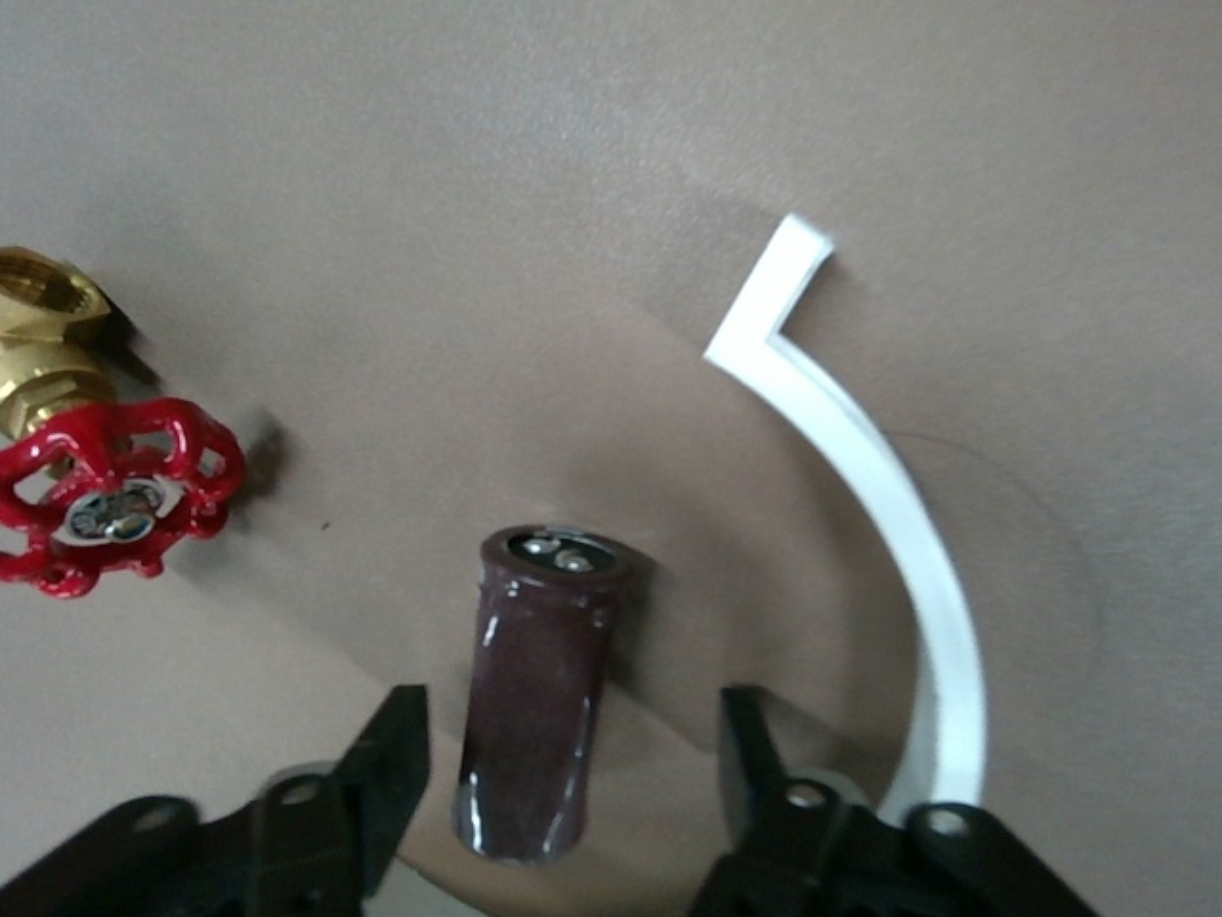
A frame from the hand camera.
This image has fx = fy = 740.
Q1. What's the minimum gripper opening that fits around the brown cylindrical electrolytic capacitor located at (541, 688), in cm? Leave out the unit.
A1. 2.5

Q2. What is the longest measurement of the brown cylindrical electrolytic capacitor located at (541, 688), in cm? Leave out the unit.
A2. 6.5

Q3. Looking at this photo, what's the depth of the brown cylindrical electrolytic capacitor located at (541, 688), in cm? Leave out the unit.
A3. 13.7

Q4. From this vantage point, how far off is the white curved plastic strip located at (898, 554), in cm? Leave out the unit.
A4. 12.1

